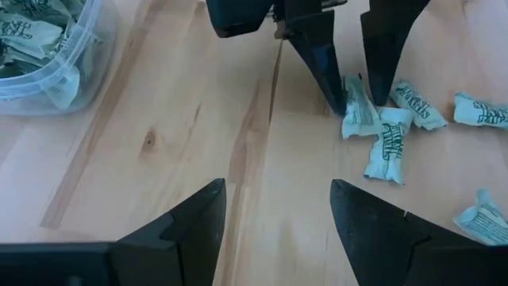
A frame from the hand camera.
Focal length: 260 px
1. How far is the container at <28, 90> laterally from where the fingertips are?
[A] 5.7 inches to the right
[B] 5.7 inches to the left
[B] 5.7 inches to the left
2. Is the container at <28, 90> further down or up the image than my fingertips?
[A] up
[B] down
[A] up
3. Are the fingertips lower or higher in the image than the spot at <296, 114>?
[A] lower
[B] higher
[A] lower
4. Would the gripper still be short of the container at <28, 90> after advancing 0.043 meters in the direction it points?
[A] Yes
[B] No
[A] Yes
